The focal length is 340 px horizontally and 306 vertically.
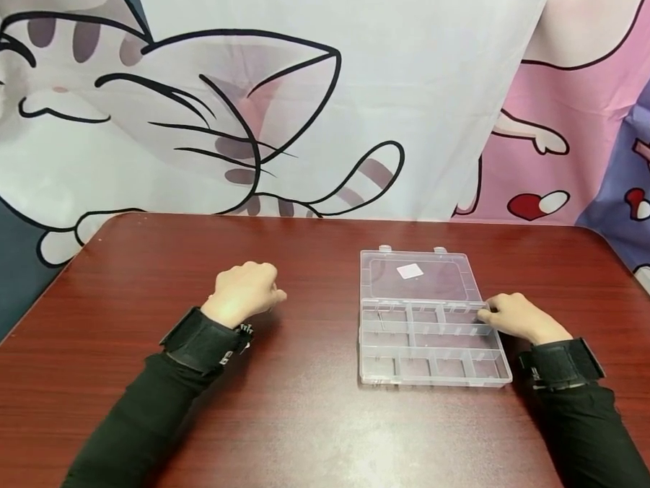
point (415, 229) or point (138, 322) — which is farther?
point (415, 229)

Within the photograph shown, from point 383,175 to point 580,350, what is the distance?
41.7cm

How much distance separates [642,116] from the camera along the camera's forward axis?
47.9 centimetres

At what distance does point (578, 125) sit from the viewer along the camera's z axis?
1.675ft

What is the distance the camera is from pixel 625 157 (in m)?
0.53

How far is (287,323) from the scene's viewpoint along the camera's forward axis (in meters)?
0.53

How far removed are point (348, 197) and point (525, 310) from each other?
0.38m

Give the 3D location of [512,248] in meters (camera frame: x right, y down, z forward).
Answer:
(0.387, 0.010, 0.677)

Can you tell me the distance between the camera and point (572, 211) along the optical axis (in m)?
0.65

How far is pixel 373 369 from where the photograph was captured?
1.536 feet

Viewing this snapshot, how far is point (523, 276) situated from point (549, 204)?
0.582ft

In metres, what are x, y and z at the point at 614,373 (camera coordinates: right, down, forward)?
(0.407, 0.203, 0.451)

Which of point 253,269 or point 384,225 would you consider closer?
point 253,269

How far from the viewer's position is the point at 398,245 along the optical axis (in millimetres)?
683

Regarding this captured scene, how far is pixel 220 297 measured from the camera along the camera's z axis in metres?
0.40

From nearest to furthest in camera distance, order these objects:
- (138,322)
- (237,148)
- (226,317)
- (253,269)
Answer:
1. (226,317)
2. (253,269)
3. (138,322)
4. (237,148)

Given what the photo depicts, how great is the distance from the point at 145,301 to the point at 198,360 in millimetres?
262

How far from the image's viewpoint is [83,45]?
501 millimetres

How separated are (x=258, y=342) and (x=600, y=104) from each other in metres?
0.63

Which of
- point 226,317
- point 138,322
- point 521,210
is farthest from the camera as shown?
point 521,210

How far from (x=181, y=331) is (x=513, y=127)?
0.58 m

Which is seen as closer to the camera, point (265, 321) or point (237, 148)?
point (265, 321)

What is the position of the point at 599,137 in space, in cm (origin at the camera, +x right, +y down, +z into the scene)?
(43.8, -18.8, 51.2)
